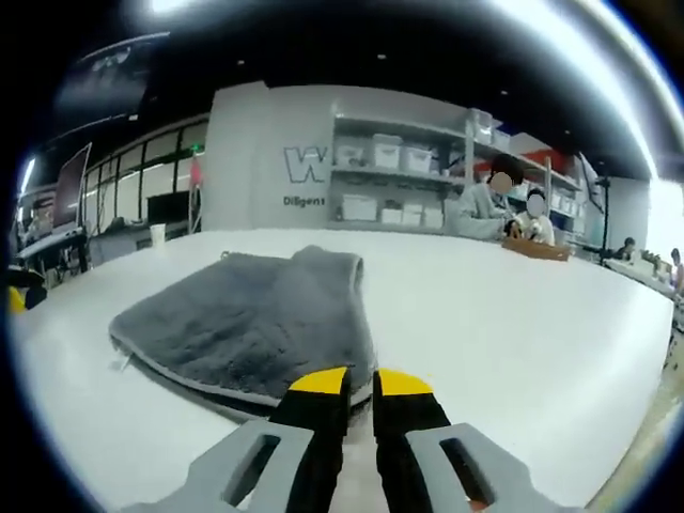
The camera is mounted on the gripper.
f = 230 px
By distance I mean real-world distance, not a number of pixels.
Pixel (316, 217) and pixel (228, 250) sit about 218.8 cm from each other.
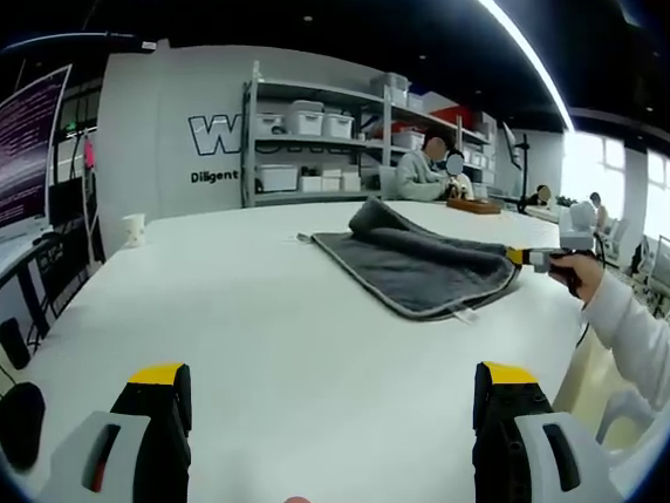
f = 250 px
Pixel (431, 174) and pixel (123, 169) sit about 284.7 cm from each other.
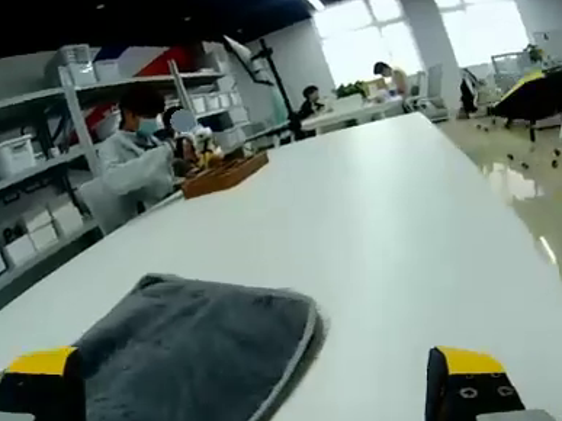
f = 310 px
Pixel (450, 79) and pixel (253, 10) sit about 364.7 cm from each other.
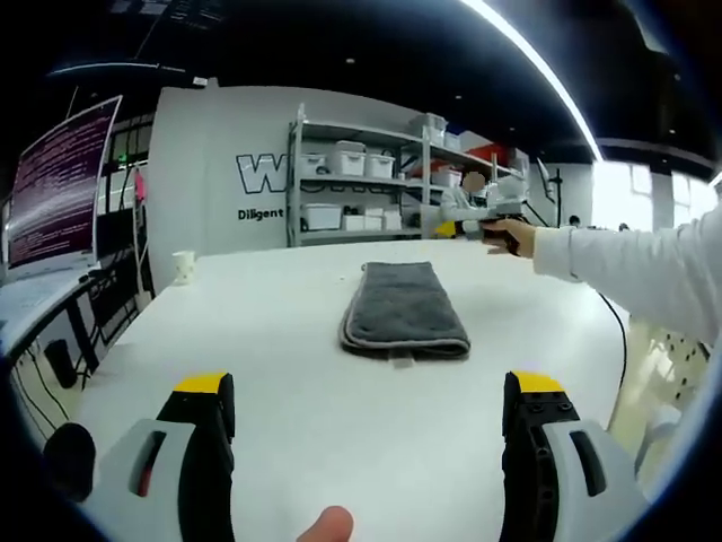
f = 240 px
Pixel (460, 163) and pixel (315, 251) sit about 331.4 cm from each other.
